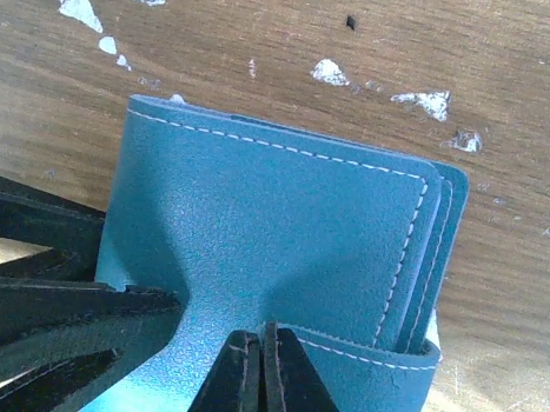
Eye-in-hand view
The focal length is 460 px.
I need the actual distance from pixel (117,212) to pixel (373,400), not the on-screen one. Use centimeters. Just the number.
7.0
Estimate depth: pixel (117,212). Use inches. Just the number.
4.1
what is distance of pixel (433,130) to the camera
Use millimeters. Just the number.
108
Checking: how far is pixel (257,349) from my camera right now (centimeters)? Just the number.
8.6
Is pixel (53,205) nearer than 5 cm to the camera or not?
No
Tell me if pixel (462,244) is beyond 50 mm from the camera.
Yes
